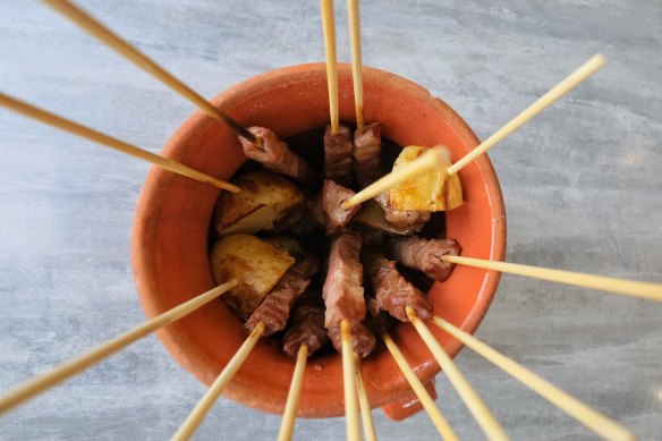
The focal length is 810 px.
Input: Estimate the distance from the camera to the charred meat piece at (344, 281). I need it in cm. Round it. Return JSON.
Output: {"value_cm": 35}
Input: Is the orange clay vessel at (193, 213) more than 20 cm from where the picture was taken? Return JSON.
Output: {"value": true}
Input: Is the terracotta pot rim at (203, 121) more than 80 cm from where the picture was taken? Return JSON.
Output: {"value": false}
